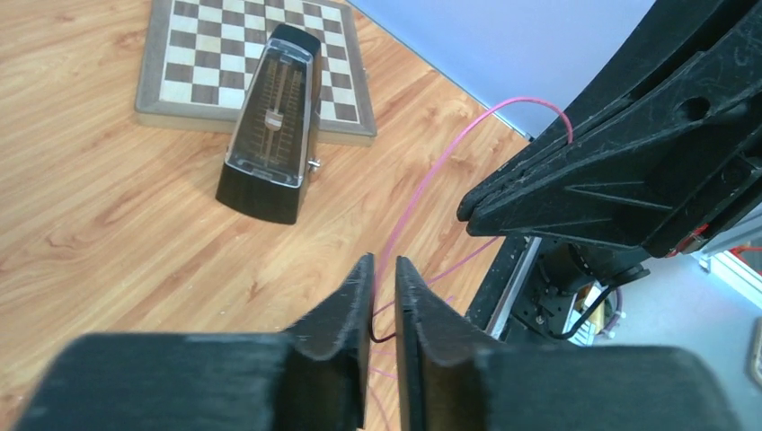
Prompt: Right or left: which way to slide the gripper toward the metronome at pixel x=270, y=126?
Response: Left, I think.

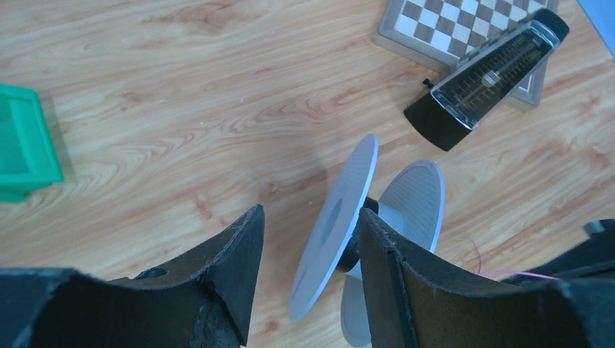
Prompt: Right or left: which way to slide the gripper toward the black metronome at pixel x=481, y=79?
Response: Right, I think.

